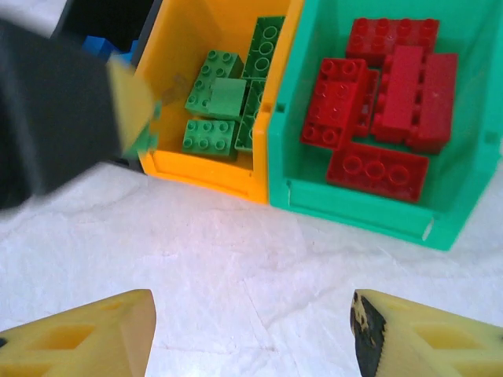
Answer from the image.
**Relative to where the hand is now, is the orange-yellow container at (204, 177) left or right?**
Left, I think.

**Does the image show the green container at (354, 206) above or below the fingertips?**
The green container at (354, 206) appears above the fingertips in the image.

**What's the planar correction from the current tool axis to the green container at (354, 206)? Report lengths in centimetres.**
In gripper coordinates, pointing the fingers straight at the green container at (354, 206) calls for a shift of 6.8 centimetres to the right and 2.6 centimetres down.

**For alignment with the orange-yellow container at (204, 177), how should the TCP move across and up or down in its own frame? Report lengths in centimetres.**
Shift 3.7 centimetres to the left and 2.9 centimetres down.

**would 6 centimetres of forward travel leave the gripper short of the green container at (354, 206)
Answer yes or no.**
yes

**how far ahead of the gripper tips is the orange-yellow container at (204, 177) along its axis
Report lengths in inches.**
6.4 inches ahead.

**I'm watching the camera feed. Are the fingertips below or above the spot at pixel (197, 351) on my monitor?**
The fingertips appear above the spot at pixel (197, 351) in the picture.

